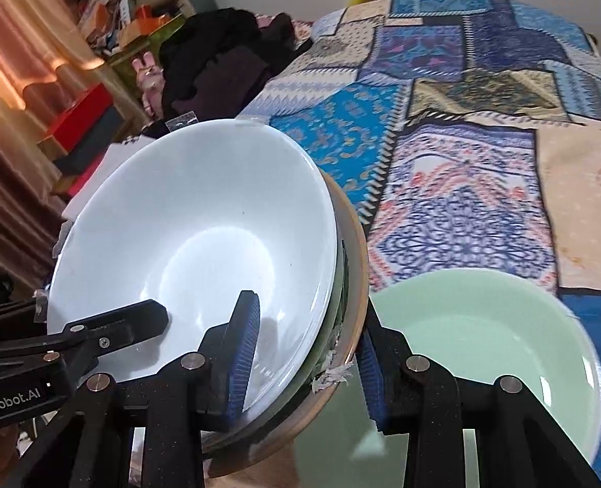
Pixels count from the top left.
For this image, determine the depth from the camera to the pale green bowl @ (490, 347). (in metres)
about 0.162 m
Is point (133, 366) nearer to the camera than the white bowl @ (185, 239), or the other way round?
point (133, 366)
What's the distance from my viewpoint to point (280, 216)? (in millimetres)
about 141 mm
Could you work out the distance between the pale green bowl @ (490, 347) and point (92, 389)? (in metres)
about 0.198 m
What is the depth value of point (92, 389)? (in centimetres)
about 6.2 cm
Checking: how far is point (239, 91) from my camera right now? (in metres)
about 0.577 m
